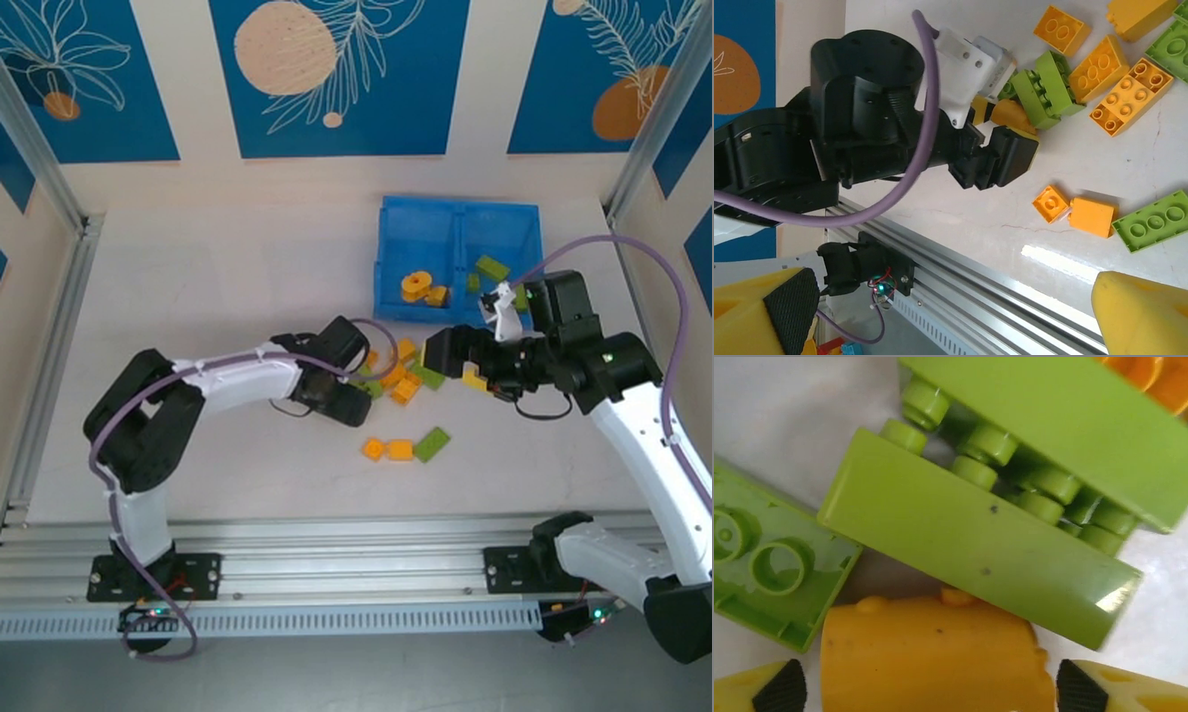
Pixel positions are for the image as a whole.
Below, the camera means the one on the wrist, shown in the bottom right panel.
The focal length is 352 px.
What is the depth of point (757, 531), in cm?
9.0
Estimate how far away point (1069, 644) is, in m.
0.105
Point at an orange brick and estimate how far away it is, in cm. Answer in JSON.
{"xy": [937, 677], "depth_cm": 7.1}
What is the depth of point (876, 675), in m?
0.071
